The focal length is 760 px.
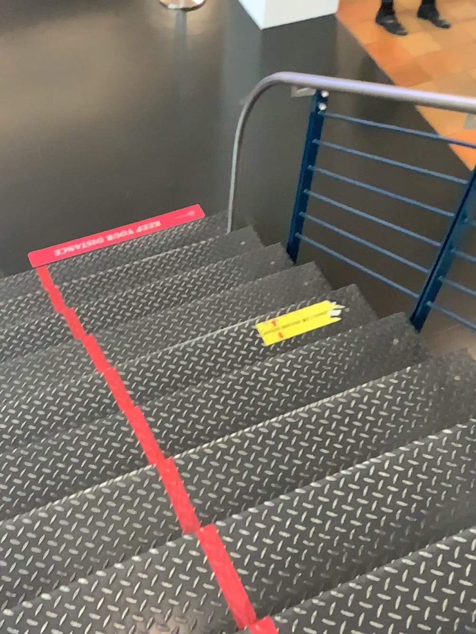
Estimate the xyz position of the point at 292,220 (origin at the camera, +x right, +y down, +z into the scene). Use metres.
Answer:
(0.30, -0.53, 4.26)

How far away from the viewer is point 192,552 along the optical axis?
5.90ft

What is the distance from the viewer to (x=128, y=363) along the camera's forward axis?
2.75 meters

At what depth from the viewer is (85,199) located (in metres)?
4.37

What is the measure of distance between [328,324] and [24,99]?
301 centimetres

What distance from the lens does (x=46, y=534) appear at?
1.96 meters

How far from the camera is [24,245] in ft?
13.6

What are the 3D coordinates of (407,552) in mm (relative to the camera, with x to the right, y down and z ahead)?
(379, 529, 1679)

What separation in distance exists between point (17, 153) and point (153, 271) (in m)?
1.54

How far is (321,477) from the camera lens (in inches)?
78.3

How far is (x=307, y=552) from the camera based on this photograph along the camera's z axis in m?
1.78

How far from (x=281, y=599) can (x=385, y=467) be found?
19.2 inches

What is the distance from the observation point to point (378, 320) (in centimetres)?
280

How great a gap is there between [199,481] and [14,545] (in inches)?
20.3

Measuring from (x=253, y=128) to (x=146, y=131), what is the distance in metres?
0.67

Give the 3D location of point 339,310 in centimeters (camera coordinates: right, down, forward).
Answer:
(39, -3, 290)

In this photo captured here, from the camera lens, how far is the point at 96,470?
86.8 inches

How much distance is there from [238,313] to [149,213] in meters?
1.50
